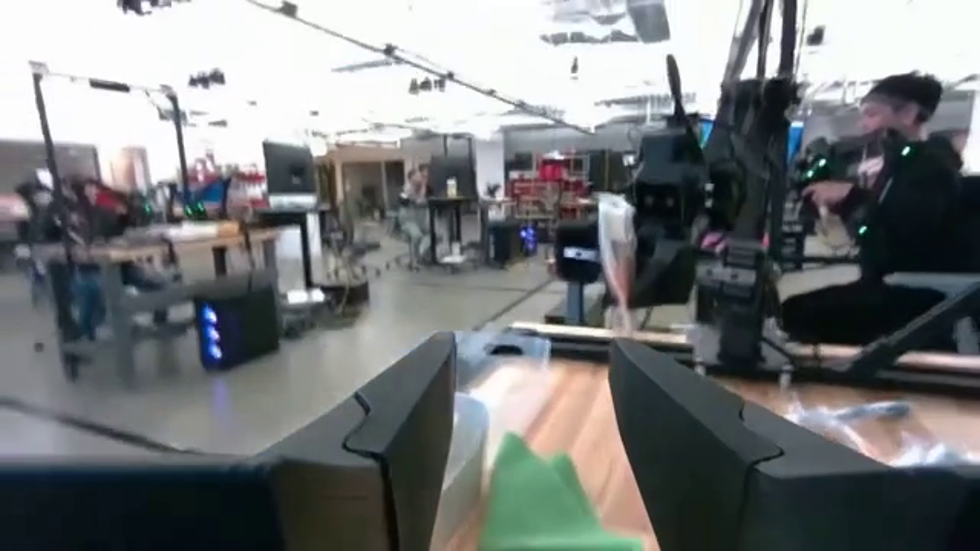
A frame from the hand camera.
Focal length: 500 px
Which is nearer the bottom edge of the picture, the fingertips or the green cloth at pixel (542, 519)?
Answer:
the green cloth at pixel (542, 519)
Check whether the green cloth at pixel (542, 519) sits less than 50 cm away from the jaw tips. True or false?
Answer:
true
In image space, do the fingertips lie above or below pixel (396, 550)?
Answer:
above
